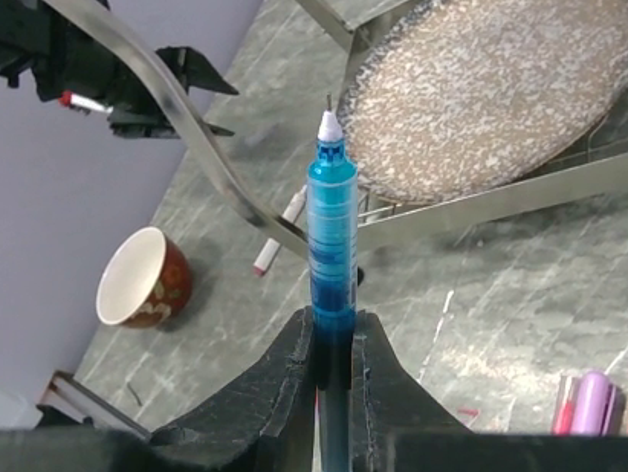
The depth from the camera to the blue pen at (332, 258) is 0.123 m.
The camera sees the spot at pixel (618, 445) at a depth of 0.033 m.
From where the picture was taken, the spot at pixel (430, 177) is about 0.451 m away.
